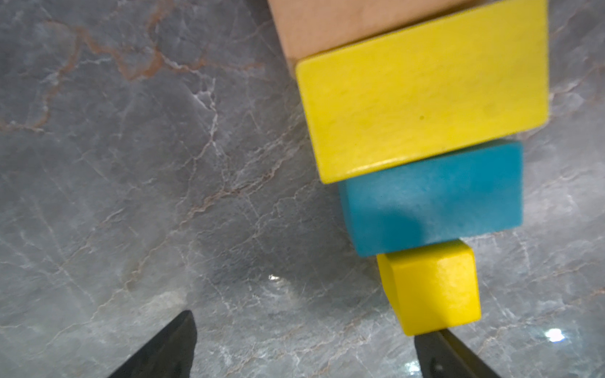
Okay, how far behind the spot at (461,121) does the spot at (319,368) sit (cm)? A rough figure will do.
Roughly 5 cm farther from the camera.
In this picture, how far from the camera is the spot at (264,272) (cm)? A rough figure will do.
Estimated at 10 cm.
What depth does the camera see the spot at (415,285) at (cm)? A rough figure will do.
Somewhere near 7 cm.
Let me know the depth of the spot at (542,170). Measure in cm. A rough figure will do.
About 9 cm.
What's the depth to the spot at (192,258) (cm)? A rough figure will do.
About 10 cm.
